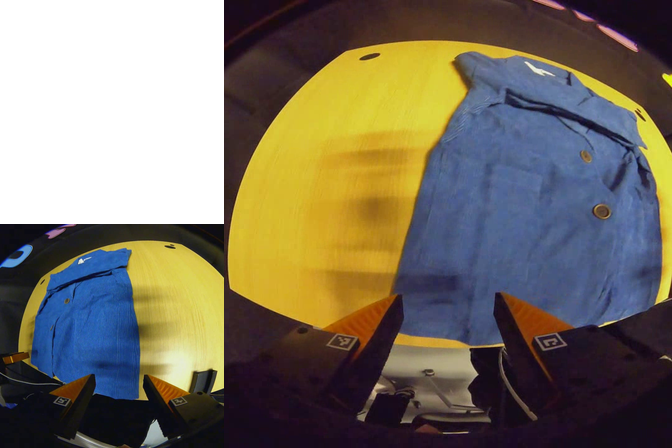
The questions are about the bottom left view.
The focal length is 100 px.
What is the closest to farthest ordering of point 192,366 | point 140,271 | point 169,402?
point 169,402 → point 192,366 → point 140,271

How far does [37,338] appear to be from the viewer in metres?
0.318

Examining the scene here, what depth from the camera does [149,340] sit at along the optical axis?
0.184m

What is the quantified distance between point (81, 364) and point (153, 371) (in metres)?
0.164

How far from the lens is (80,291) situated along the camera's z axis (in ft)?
0.891

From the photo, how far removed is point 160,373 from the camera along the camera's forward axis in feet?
0.536

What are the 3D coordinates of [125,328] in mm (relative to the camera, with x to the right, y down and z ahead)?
(28, -17, 198)

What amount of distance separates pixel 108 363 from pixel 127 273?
0.259 metres

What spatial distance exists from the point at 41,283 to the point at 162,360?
0.894 metres

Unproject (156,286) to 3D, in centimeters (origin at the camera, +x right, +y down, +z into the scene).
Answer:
(10.5, -13.7, 19.5)

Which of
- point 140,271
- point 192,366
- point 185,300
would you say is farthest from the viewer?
point 140,271

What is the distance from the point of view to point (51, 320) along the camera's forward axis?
0.934 feet

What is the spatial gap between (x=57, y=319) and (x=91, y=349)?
0.154m

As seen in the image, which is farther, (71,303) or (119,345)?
(71,303)

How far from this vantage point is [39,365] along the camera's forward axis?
0.293 metres

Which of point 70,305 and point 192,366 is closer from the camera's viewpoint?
point 192,366

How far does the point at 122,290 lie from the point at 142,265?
14.5cm

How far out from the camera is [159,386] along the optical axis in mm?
94

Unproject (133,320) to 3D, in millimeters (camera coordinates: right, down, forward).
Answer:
(42, -36, 193)

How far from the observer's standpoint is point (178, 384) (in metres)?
0.143

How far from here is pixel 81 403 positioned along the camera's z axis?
71 mm

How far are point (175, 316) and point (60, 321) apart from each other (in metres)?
0.292

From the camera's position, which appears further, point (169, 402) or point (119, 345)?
point (119, 345)
